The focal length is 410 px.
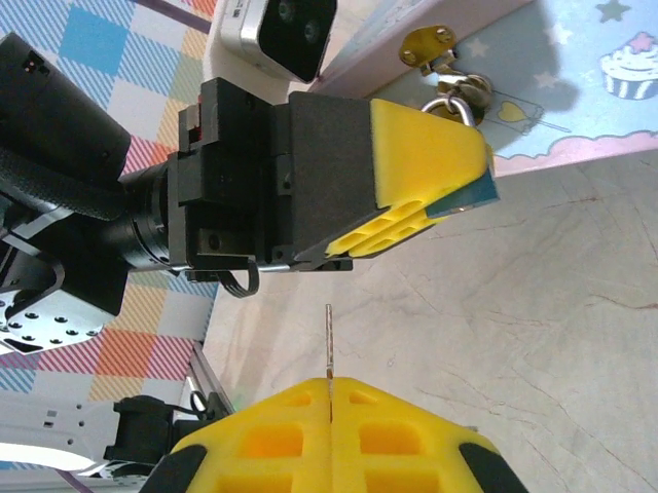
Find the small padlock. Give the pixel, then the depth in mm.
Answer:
[451, 100], 139 mm

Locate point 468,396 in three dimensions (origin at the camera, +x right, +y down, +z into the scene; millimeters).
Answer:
(79, 82, 219)

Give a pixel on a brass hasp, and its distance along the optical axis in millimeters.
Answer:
(430,42), 133 millimeters

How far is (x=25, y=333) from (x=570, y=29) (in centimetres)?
28.0

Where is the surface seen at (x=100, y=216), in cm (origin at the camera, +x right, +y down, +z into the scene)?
(-10.5, -1.5, 18.8)

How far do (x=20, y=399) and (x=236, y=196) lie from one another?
385 mm

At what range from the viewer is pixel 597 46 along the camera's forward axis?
0.359 ft

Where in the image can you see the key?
[329,344]

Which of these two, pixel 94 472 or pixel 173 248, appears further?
pixel 94 472

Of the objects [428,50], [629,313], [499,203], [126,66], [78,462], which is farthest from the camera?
[126,66]

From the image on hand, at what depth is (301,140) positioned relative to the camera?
5.58 inches

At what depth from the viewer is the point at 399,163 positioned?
0.408 ft

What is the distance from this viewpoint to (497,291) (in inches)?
8.63

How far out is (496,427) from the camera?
0.20 metres

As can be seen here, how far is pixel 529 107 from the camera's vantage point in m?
0.13

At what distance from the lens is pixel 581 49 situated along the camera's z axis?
112 mm

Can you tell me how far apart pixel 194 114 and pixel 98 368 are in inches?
28.97

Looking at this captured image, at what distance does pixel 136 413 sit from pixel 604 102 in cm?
50.0

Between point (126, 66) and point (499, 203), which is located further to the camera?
point (126, 66)

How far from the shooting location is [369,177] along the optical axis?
0.13 metres
